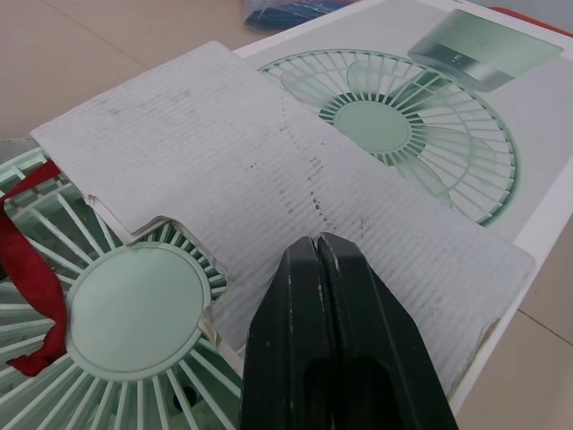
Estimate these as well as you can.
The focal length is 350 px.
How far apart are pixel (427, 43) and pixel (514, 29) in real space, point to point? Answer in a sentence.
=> The distance from pixel (427, 43) to pixel (514, 29) is 6.3 cm.
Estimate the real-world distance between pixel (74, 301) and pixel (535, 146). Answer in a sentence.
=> The actual distance between pixel (74, 301) and pixel (535, 146) is close to 17.0 cm.
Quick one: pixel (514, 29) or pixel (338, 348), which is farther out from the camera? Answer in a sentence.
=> Seen from the camera, of pixel (338, 348) and pixel (514, 29) the further one is pixel (514, 29).
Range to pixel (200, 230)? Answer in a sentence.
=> Seen from the camera, pixel (200, 230) lies at a depth of 10.3 cm.
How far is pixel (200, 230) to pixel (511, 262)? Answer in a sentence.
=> As the crow flies, pixel (200, 230) to pixel (511, 262) is 9.2 cm.
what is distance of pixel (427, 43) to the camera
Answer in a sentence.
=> The camera sees pixel (427, 43) at a depth of 18.0 cm.
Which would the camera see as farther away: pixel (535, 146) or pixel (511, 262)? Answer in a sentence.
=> In terms of distance to the camera, between pixel (535, 146) and pixel (511, 262) the larger belongs to pixel (535, 146).
